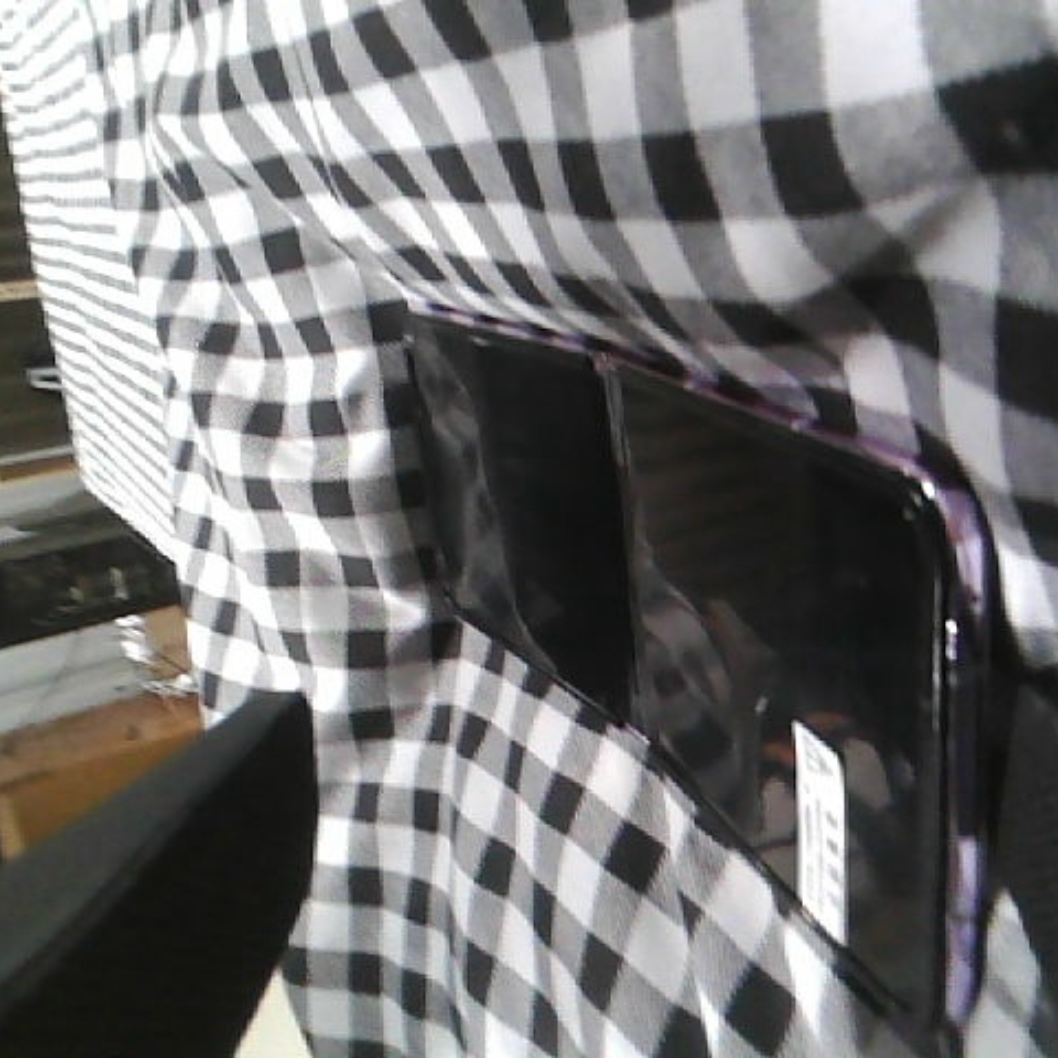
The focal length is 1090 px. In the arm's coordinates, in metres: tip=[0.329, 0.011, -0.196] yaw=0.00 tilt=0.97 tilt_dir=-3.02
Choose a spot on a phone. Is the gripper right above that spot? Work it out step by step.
Phone: pixel (754, 660)
Going straight down, the gripper lands at: (852, 688)
Gap right in the picture ~ -0.022 m
Gap up in the picture ~ -0.009 m (as if seen from straight overhead; perspective puts the point's pixel above the landing spot)
Picture right, in the arm's axes = (cos(yaw), sin(yaw)) = (cos(0.00), sin(0.00)) = (1.000, 0.000)
Picture up, in the arm's axes = (-sin(yaw), cos(yaw)) = (0.000, 1.000)
Move = gap right * picture right + gap up * picture up = -0.022 * (1.000, 0.000) + (-0.009) * (0.000, 1.000) = (-0.022, -0.009) m
Target = tip + move = (0.329, 0.011) + (-0.022, -0.009) = (0.307, 0.002) m
Length of the move = sqrt((-0.022)**2 + (-0.009)**2) = 0.024 m
Lined up (within 0.02 m)? 0.024 >= 0.02, so no
